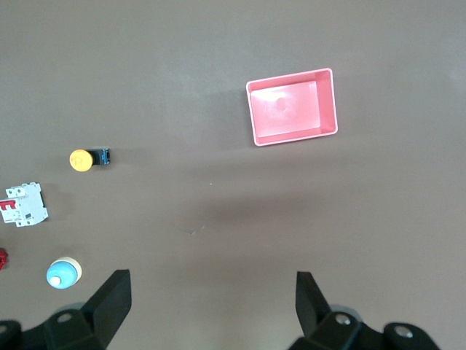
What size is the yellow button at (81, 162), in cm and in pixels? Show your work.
Actual span ≈ 3.8 cm
Edges: (81, 149), (81, 171)
Span in pixels = 171 − 149 = 22 px
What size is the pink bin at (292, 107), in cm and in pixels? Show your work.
Actual span ≈ 15.3 cm
Edges: (250, 114), (334, 100)
Span in pixels = √((334 − 250)² + (114 − 100)²) = 85 px
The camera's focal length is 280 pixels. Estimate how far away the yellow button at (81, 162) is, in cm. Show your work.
Depth = focal length × actual span ÷ span in pixels = 280 × 3.8 ÷ 22 = 48.4 cm
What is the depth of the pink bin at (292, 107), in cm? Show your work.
Depth = focal length × actual span ÷ span in pixels = 280 × 15.3 ÷ 85 = 50.4 cm
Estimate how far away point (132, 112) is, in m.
0.55
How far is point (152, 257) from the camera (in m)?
0.60
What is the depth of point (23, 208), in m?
0.53
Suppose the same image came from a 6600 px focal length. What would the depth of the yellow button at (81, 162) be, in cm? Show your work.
Depth = focal length × actual span ÷ span in pixels = 6600 × 3.8 ÷ 22 = 1140.0 cm
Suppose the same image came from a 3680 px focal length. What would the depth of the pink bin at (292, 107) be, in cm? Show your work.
Depth = focal length × actual span ÷ span in pixels = 3680 × 15.3 ÷ 85 = 662.4 cm
